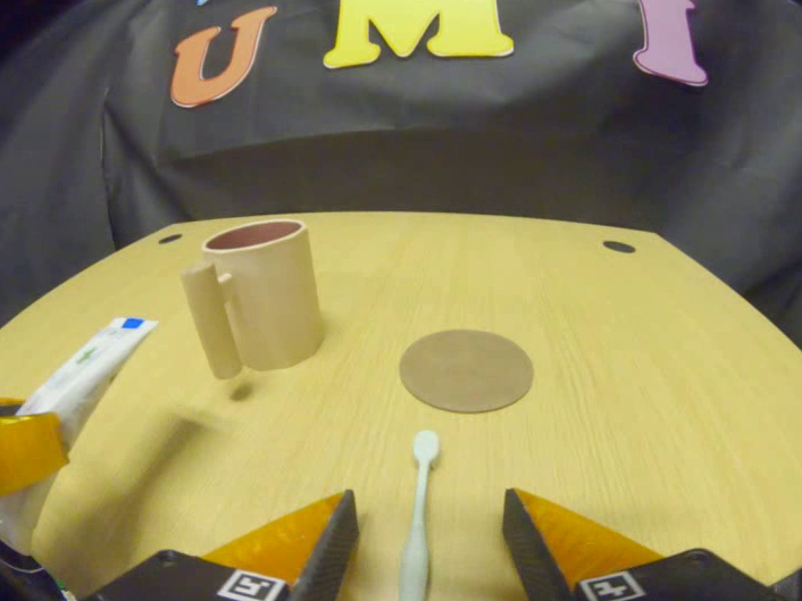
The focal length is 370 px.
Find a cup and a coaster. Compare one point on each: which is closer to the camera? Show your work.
Cup: at (261, 294), depth ~ 20.3 cm
Coaster: at (466, 369), depth ~ 24.5 cm
Depths: 20.3 < 24.5
Answer: cup
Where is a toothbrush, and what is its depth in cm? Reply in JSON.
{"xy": [411, 578], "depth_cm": 11.1}
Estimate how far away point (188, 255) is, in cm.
50.9
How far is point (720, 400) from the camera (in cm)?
20.4
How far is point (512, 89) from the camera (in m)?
0.480
